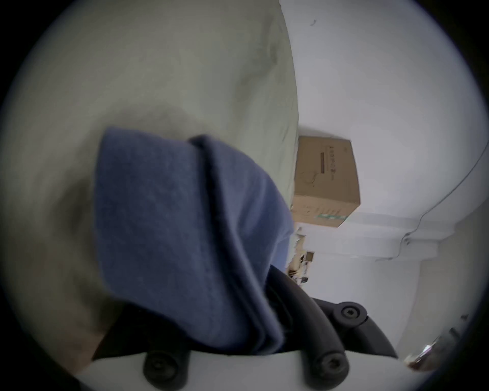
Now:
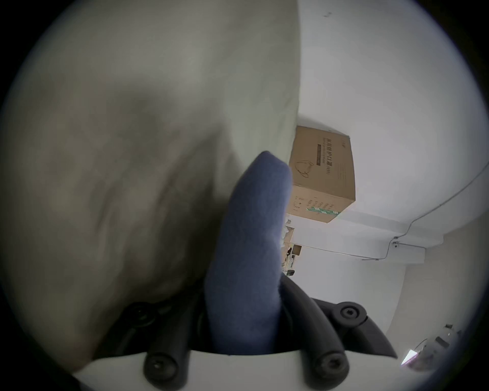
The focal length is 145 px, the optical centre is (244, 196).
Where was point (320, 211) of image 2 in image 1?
[328, 217]
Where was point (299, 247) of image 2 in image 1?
[312, 253]
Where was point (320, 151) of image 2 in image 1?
[323, 159]
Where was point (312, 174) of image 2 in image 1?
[317, 183]
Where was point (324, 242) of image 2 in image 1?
[336, 246]
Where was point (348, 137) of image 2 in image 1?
[349, 141]
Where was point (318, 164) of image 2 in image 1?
[323, 172]
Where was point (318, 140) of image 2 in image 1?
[321, 148]
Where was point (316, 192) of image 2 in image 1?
[322, 200]
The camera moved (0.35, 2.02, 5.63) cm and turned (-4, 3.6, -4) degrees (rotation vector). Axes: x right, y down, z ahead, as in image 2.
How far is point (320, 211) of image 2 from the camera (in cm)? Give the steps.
In image 1: (328, 217)
Lens distortion: too large to triangulate
Depth ≈ 103.8 cm
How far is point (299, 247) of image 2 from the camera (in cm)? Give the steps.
In image 1: (312, 253)
Lens distortion: too large to triangulate
Depth ≈ 270.3 cm
